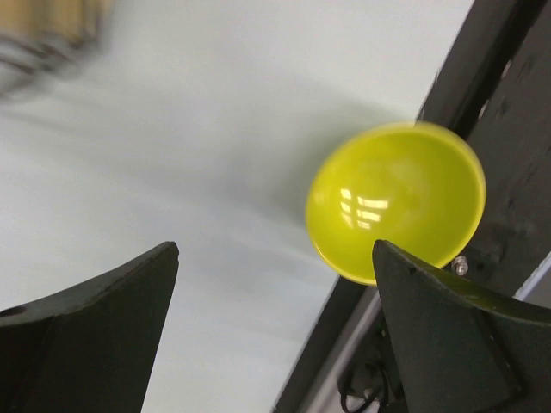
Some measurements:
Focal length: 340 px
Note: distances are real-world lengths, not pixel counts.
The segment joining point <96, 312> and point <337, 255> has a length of 17.1 cm.
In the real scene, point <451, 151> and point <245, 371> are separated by 29.4 cm, point to point.
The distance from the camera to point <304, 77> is 23.0 cm.
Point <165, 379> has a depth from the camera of 36.3 cm.
